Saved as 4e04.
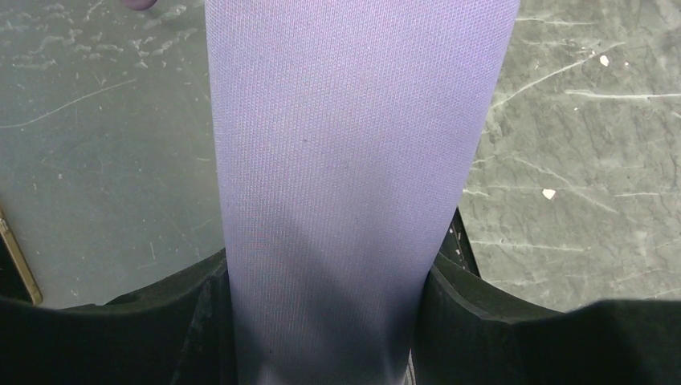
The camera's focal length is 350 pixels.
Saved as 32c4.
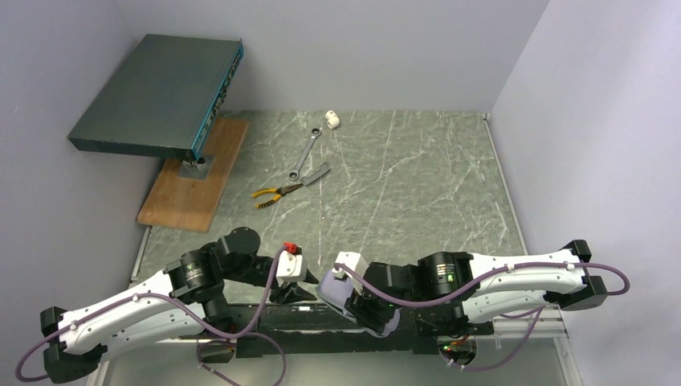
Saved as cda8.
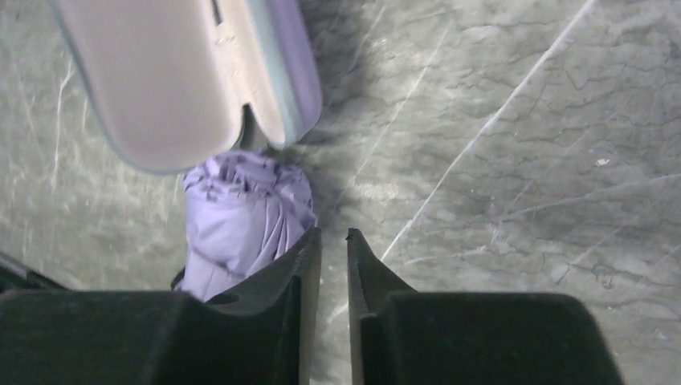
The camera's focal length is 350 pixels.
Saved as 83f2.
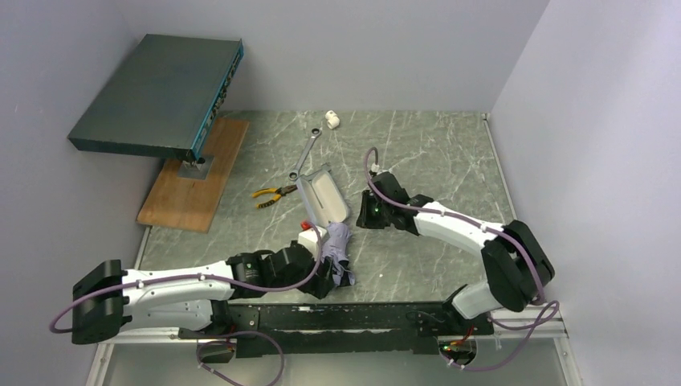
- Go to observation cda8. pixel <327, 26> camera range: 18.2 cm
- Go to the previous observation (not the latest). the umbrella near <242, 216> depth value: 16.9 cm
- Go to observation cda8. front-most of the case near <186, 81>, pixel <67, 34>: pixel <67, 34>
